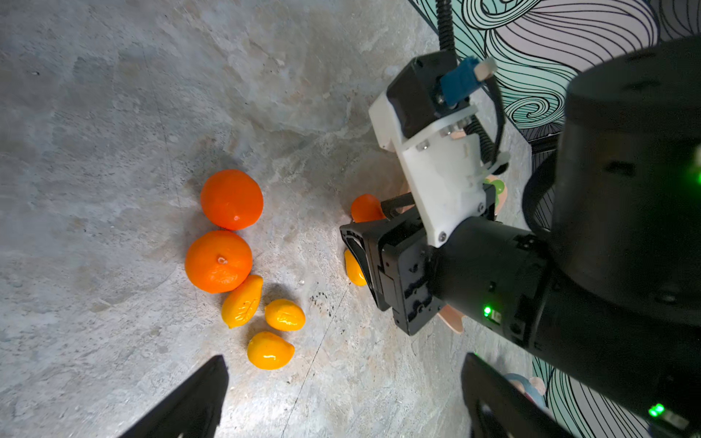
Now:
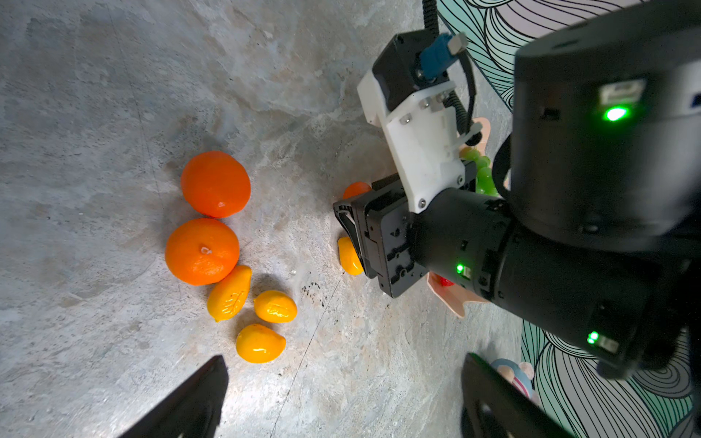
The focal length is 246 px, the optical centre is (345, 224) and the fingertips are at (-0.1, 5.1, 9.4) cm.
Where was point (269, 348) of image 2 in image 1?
[278, 355]
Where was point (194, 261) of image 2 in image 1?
[211, 270]
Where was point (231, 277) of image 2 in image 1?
[244, 286]
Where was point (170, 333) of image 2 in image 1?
[187, 338]
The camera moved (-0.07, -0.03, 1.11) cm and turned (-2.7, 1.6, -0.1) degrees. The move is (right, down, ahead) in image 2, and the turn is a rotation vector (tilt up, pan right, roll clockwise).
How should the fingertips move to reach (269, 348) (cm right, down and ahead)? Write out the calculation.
Same point in image 1: (278, 355)
Lens distortion: small
Corrected for the turn = (278, 355) rotated by (2.7, -1.6, 0.1) degrees = (272, 341)
Parallax in y = 341 - 348 = -7 px, too small to triangulate
Depth ≈ 19.0 cm
Right of the camera ≈ -5.9 cm
Down from the camera ≈ 8.9 cm
From the fingertips = (right, down, depth) - fingertips = (-5.9, 8.9, 19.0) - (-0.1, 5.1, 9.4) = (-5.8, 3.8, 9.6) cm
Between the fingers? no
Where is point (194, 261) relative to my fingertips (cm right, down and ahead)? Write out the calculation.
Same point in image 1: (211, 270)
Lens distortion: small
Corrected for the turn = (211, 270) rotated by (2.7, -1.6, 0.1) degrees = (203, 258)
Parallax in x = 203 - 194 = 9 px, too small to triangulate
Depth ≈ 15.2 cm
Right of the camera ≈ -9.3 cm
Down from the camera ≈ 2.1 cm
From the fingertips = (right, down, depth) - fingertips = (-9.3, 2.1, 15.2) - (-0.1, 5.1, 9.4) = (-9.2, -3.0, 5.8) cm
Between the fingers? no
